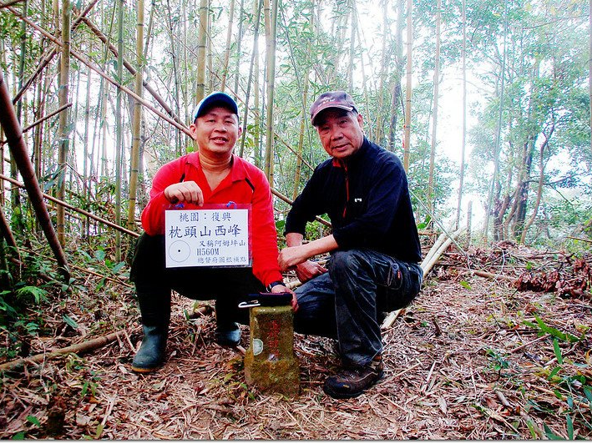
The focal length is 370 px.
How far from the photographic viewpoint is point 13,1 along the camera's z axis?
4.34 feet

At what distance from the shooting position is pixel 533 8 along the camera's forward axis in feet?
22.1

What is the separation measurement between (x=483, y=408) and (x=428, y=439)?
30 cm

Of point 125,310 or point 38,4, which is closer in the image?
point 125,310

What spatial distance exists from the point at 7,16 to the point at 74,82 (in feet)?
9.24

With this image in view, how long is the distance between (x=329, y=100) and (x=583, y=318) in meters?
2.10

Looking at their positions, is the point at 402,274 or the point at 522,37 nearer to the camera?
the point at 402,274

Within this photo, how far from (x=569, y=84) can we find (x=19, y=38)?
33.1ft

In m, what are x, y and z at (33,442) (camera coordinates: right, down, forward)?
(-0.80, 0.67, 1.13)

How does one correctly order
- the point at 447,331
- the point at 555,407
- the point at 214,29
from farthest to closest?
1. the point at 214,29
2. the point at 447,331
3. the point at 555,407

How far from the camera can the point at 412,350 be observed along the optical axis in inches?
79.7

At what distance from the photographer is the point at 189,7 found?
408cm

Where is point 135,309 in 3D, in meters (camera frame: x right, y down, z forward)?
(-0.92, 0.50, 2.13)

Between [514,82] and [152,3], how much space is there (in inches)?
362

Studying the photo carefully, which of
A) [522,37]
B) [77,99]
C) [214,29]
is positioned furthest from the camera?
[522,37]

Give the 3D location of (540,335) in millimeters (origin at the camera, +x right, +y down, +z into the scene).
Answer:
(1387, 646, 2097)

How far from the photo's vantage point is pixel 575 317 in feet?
7.71

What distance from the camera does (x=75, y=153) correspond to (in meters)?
4.43

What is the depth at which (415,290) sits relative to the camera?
6.12 ft

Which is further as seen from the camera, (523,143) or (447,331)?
(523,143)

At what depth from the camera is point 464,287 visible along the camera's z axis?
3188 mm

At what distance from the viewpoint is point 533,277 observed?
3.06m

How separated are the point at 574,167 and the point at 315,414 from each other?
35.8ft
